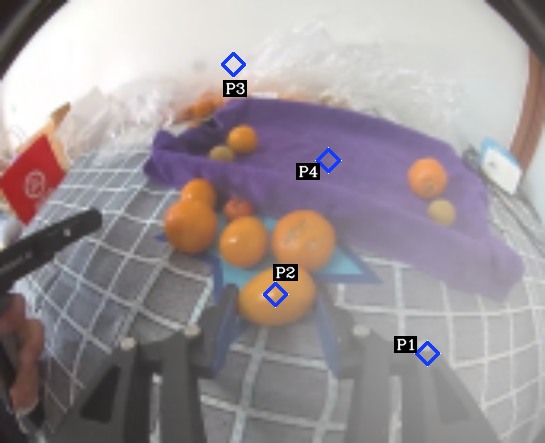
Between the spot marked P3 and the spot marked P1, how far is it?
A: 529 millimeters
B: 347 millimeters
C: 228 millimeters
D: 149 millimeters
A: 529 millimeters
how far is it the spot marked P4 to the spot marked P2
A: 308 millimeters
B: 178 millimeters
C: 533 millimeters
B: 178 millimeters
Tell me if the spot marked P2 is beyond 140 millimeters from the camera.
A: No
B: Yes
A: No
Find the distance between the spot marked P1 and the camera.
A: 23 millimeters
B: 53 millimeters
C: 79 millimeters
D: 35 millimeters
B: 53 millimeters
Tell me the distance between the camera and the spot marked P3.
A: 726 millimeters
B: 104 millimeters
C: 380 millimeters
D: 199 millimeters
C: 380 millimeters
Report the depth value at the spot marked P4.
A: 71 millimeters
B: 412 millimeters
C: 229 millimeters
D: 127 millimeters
C: 229 millimeters
